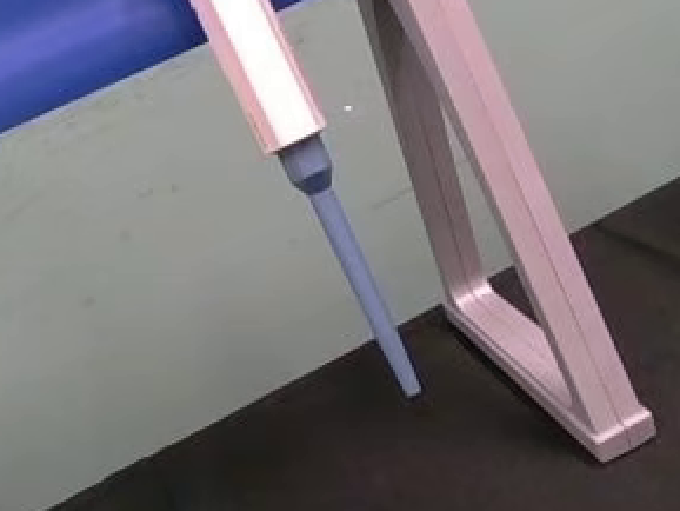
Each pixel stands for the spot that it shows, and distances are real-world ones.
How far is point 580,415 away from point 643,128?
572 millimetres

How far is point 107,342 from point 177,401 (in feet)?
0.277

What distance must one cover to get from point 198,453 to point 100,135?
1.067 feet

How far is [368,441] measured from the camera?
0.451 meters

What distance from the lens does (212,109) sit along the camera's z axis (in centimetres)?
74.8

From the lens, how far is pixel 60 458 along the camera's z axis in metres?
0.813

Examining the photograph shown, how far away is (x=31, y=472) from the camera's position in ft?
2.648

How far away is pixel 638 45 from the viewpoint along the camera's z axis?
85.9cm

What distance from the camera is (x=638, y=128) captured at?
0.886 metres

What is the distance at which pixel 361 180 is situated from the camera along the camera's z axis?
0.802m

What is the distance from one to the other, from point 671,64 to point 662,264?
46.1cm

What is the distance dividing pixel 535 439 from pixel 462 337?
0.102 m

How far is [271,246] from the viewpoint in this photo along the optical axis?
80.5 centimetres

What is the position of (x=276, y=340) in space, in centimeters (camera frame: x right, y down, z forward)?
(-5.6, 7.5, 83.2)

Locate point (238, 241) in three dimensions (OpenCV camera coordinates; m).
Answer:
(-0.086, -0.012, 0.797)

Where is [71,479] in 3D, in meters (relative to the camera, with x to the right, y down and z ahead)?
(-0.236, 0.197, 0.823)

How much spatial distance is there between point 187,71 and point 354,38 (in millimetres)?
139

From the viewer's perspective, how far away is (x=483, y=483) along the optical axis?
15.59 inches
